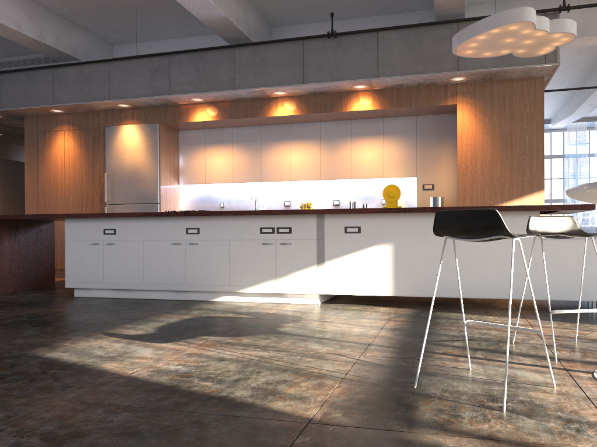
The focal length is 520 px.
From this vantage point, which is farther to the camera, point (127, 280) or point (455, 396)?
point (127, 280)

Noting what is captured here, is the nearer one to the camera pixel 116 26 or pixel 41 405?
pixel 41 405

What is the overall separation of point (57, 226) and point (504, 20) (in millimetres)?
7333

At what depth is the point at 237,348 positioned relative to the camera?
10.6ft

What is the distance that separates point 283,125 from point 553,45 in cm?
407

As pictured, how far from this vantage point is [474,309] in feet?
15.8

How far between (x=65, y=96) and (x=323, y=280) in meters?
5.41

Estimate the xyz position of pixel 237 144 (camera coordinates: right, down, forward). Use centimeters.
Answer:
(-133, -145, 828)

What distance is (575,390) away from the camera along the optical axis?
7.70 ft

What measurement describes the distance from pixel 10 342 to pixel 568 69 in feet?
34.8

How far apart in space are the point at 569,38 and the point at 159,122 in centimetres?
576

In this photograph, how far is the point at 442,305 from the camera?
5084 mm

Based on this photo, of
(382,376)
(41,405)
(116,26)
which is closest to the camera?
(41,405)

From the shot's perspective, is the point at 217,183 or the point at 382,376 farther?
the point at 217,183

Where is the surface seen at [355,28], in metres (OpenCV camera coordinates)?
(0.53, -3.11, 7.79)

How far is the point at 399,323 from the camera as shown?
4.12 meters

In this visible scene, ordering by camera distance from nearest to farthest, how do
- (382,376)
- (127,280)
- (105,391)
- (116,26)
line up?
(105,391)
(382,376)
(127,280)
(116,26)

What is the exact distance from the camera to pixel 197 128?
8.36 meters

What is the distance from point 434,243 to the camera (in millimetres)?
4905

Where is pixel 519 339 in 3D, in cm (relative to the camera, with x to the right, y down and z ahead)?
(134, 71, 349)

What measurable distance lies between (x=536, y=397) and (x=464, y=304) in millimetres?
2944

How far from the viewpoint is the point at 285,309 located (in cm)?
487

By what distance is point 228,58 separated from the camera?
719 cm
